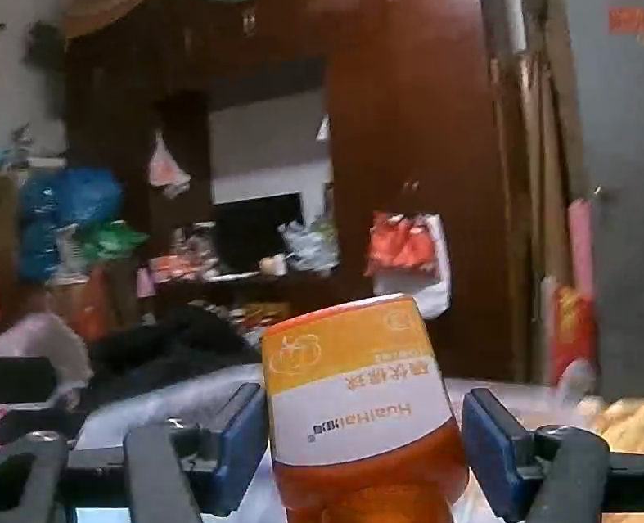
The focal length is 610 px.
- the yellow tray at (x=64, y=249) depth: yellow tray not visible
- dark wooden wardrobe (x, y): (x=398, y=101)
